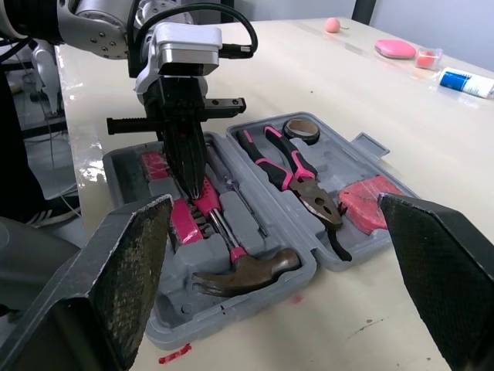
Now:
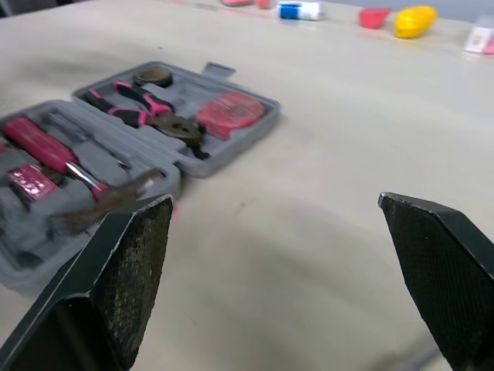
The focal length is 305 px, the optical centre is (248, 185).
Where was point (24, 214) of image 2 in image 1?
[170, 254]
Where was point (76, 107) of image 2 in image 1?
[229, 145]
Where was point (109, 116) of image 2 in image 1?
[256, 166]
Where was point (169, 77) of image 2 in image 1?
[317, 135]
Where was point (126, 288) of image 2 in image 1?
on the gripper
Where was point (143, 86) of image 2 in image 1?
[291, 140]
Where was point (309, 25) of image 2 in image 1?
[472, 101]
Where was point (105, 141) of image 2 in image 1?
[248, 196]
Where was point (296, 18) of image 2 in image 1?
[459, 89]
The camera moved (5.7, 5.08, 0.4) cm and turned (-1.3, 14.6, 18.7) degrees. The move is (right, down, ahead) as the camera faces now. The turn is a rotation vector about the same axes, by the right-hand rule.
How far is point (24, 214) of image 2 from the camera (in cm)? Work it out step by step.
In image 1: (170, 254)
Lens distortion: small
Corrected for the turn = (170, 254) rotated by (1.3, -14.6, -18.7) degrees = (111, 289)
Parallax in x = 111 - 24 = 87 px
Pixels from centre = 111 - 248 = -137 px
Depth = (focal length * move right - pixels from centre * move ahead) / parallax = (305 * 5.7 - (-137) * 0.4) / 87 = (1738.5 - (-54.8)) / 87 = 1793.3 / 87 = 20.6 cm
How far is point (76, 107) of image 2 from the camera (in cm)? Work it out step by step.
In image 1: (229, 145)
Lens distortion: small
Corrected for the turn = (229, 145) rotated by (1.3, -14.6, -18.7) degrees = (135, 157)
Parallax in x = 135 - 76 = 59 px
Pixels from centre = 135 - 248 = -113 px
Depth = (focal length * move right - pixels from centre * move ahead) / parallax = (305 * 5.7 - (-113) * 0.4) / 59 = (1738.5 - (-45.2)) / 59 = 1783.7 / 59 = 30.2 cm
